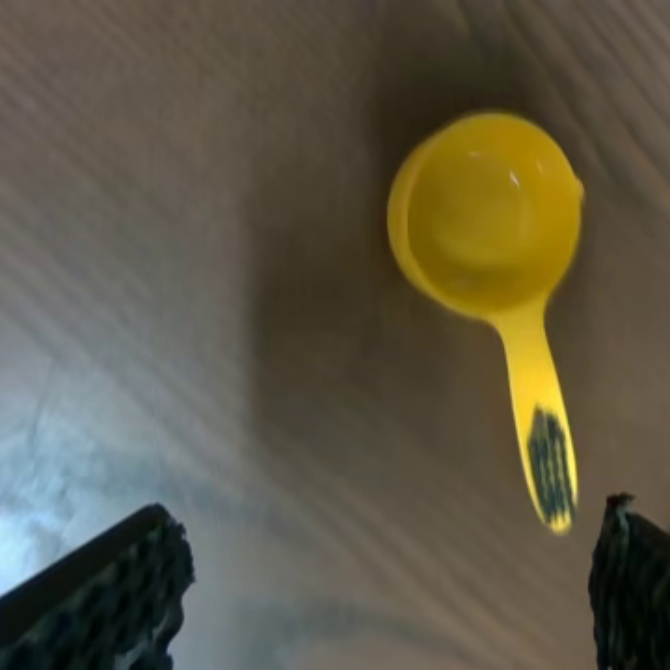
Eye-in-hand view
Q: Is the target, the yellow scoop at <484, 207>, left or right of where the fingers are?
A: My answer: right.
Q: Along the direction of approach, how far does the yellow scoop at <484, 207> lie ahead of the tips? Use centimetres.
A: Around 14.3 centimeters forward.
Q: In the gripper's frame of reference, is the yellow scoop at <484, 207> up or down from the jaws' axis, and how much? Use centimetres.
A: Approximately 1.8 centimeters up.
